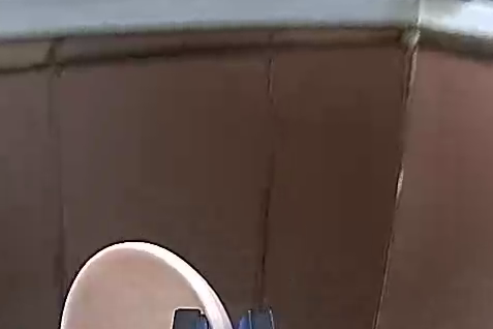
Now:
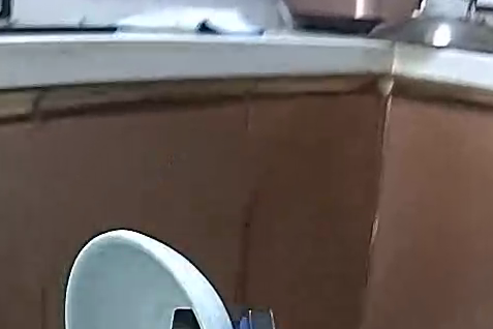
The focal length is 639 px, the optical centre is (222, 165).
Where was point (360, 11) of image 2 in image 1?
out of view
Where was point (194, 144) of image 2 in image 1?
[215, 93]
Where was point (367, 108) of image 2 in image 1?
[392, 60]
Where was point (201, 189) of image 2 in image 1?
[221, 140]
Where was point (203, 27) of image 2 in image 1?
out of view
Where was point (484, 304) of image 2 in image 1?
out of view
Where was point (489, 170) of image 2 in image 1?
out of view
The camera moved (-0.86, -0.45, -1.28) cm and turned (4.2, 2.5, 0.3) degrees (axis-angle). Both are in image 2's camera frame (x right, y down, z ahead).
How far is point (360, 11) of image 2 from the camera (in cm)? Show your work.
Same point in image 1: out of view, so can't triangulate
Depth: about 134.9 cm
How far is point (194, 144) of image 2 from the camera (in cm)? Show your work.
Same point in image 1: (215, 93)
Lens distortion: small
With the camera's turn undone = (215, 93) rotated by (-4.2, -2.5, -0.3) degrees = (187, 140)
Disparity in x = 187 - 194 = -7 px, too small to triangulate
Depth: about 74.4 cm
